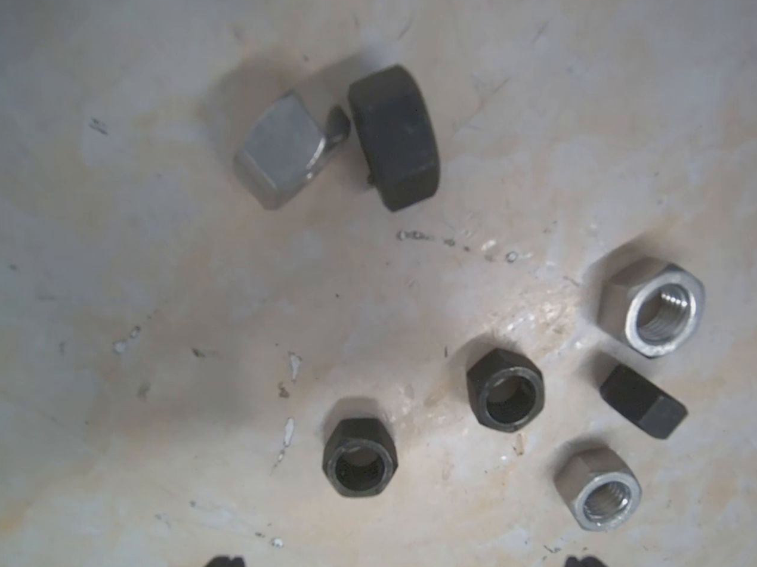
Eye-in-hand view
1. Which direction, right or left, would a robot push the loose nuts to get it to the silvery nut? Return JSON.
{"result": "left"}
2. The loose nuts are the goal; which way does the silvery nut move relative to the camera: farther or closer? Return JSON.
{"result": "farther"}
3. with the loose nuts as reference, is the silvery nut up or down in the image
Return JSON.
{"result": "up"}
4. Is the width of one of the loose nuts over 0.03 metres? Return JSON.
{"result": false}
